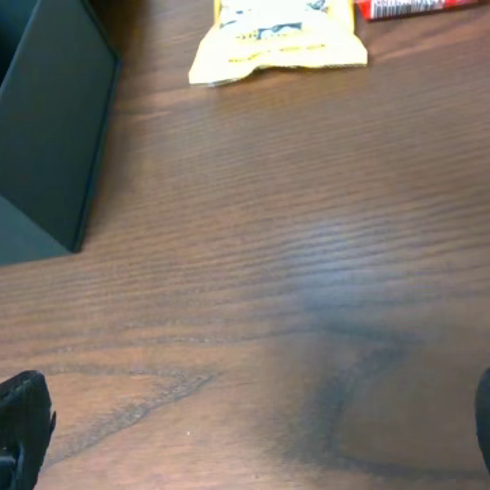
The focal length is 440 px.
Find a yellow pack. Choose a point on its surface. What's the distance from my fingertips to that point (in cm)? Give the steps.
Where the fingertips would meet: at (255, 405), depth ≈ 9.5 cm
Yellow pack: at (270, 33), depth ≈ 27.6 cm
Forward = object depth - fingertip depth = 27.6 - 9.5 = 18.1 cm
Right of the fingertips ≈ 0.9 cm
Down from the fingertips ≈ -16.6 cm
Total distance = √(forward² + right² + down²) = √(18.1² + 0.9² + (-16.6)²) = 24.6 cm
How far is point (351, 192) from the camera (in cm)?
22.9
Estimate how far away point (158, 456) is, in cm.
18.6
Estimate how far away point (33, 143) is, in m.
0.230
